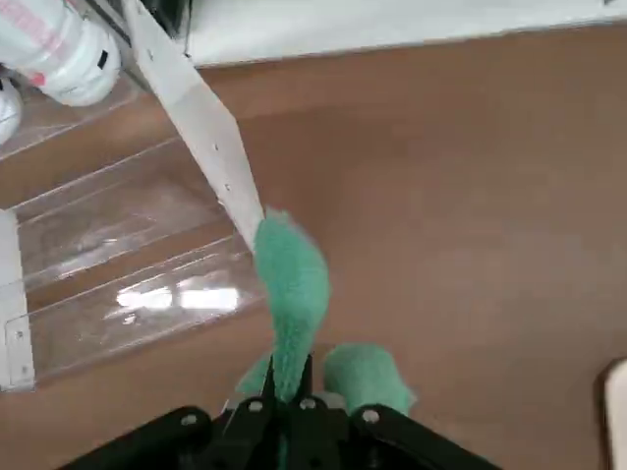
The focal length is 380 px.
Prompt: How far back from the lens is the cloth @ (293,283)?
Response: Roughly 14.3cm

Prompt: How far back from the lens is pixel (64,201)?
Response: Roughly 51.6cm

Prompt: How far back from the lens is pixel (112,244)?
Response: Roughly 48.9cm

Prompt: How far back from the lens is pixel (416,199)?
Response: Roughly 42.1cm

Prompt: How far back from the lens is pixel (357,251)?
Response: Roughly 42.2cm

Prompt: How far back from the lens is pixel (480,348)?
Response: Roughly 37.6cm

